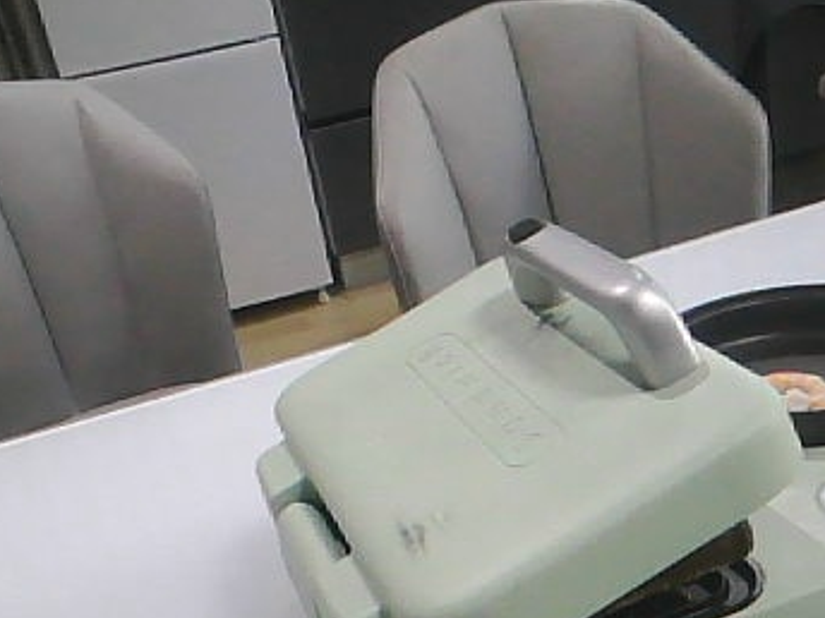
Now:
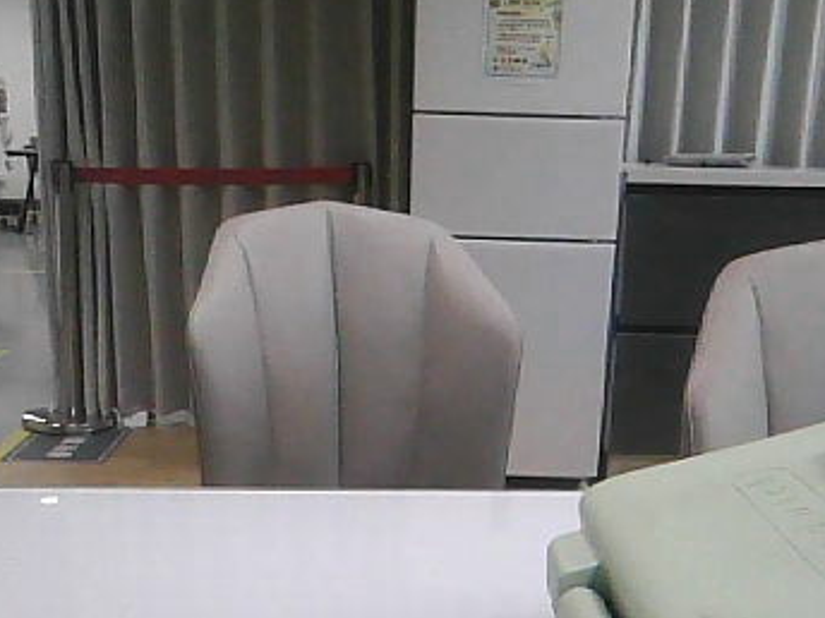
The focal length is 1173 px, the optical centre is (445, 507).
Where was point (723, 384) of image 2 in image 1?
[409, 191]
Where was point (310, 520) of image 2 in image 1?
[31, 472]
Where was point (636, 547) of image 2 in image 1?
[332, 454]
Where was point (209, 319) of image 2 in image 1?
out of view
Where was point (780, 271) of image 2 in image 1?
[434, 59]
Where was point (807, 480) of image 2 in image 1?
[468, 342]
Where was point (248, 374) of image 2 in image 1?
out of view
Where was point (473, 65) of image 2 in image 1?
out of view
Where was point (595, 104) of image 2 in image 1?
out of view
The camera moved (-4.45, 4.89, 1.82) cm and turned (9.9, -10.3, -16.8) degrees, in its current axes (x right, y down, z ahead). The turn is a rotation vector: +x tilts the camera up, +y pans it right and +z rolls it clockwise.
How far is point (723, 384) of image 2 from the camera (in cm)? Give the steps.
Same point in image 1: (409, 191)
Lens distortion: small
Without the rotation = (409, 191) rotated by (-9.9, 10.3, 16.8) degrees = (679, 429)
Shift in y = 429 - 384 = 45 px
Pixels from centre = 429 - 507 = -78 px
Depth = (focal length * move down - pixels from centre * move ahead) / shift = (1173 * 4.89 - (-78) * 1.82) / 45 = (5735.97 - (-141.96)) / 45 = 5877.93 / 45 = 130.6 cm
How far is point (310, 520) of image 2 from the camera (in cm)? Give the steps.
Same point in image 1: (31, 472)
Lens distortion: small
Without the rotation = (31, 472) rotated by (-9.9, 10.3, 16.8) degrees = (251, 587)
Shift in y = 587 - 520 = 67 px
Pixels from centre = 587 - 507 = 80 px
Depth = (focal length * move down - pixels from centre * move ahead) / shift = (1173 * 4.89 - 80 * 1.82) / 67 = (5735.97 - 145.6) / 67 = 5590.37 / 67 = 83.4 cm
